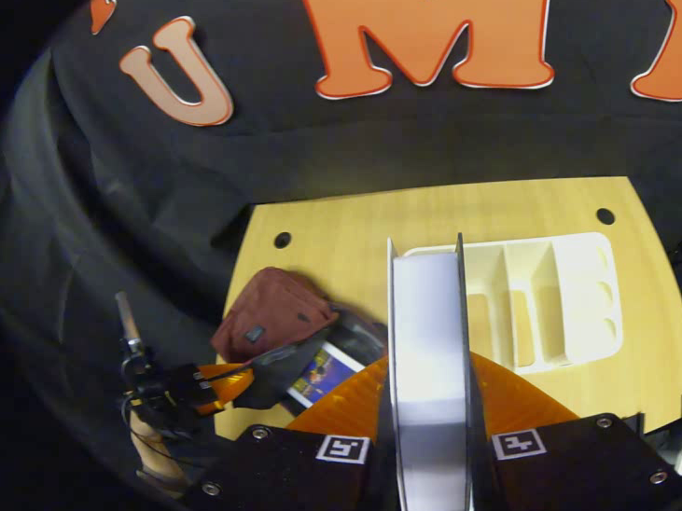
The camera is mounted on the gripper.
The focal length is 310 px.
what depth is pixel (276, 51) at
About 13.4 in.
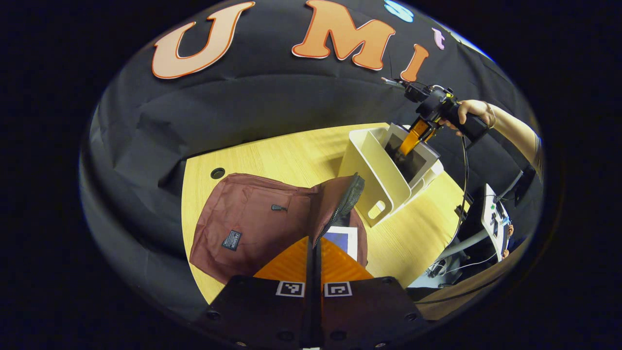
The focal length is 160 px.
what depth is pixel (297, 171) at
About 21.8 in.
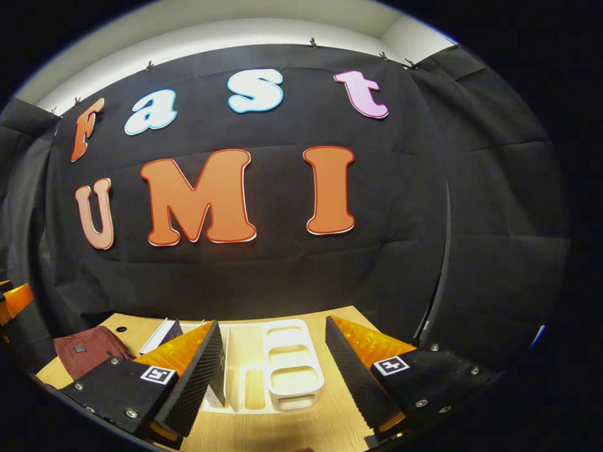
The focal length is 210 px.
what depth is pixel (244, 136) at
About 22.1 in.
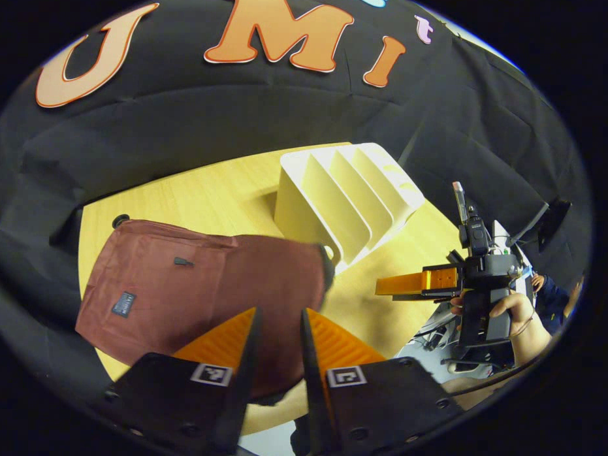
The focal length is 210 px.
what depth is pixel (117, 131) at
About 11.5 in.
